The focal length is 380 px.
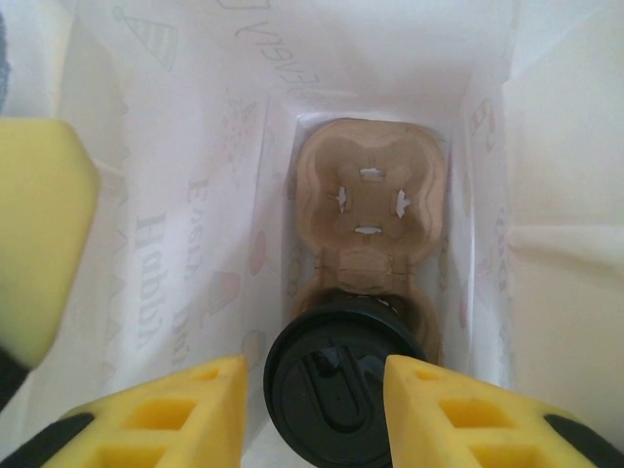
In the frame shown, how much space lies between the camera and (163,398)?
0.07m

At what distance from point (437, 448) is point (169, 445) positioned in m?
0.04

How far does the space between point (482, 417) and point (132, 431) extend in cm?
6.1

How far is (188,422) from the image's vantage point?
2.45 inches

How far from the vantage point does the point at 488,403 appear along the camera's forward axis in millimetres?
70

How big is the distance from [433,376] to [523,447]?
2.3cm

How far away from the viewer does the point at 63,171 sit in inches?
2.55

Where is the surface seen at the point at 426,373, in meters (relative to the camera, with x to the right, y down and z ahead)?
(0.023, 0.030, 0.081)

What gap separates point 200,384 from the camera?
0.07 metres

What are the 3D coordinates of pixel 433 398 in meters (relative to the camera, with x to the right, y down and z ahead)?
(0.021, 0.031, 0.069)

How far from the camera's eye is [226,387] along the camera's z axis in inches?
2.91

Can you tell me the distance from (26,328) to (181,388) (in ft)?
0.10

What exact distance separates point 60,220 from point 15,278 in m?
0.01

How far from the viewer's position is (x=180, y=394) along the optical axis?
7.1 cm

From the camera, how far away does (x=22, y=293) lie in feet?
0.17

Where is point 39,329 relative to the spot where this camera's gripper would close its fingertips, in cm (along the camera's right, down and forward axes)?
(-3.9, -2.2, -4.1)

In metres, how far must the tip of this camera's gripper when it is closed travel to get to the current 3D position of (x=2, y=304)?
0.07

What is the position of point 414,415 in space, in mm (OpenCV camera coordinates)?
(18, 33, 68)

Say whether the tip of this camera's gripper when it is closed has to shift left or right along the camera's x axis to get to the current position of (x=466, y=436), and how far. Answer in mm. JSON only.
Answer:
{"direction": "right", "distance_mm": 23}

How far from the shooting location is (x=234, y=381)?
0.08 metres
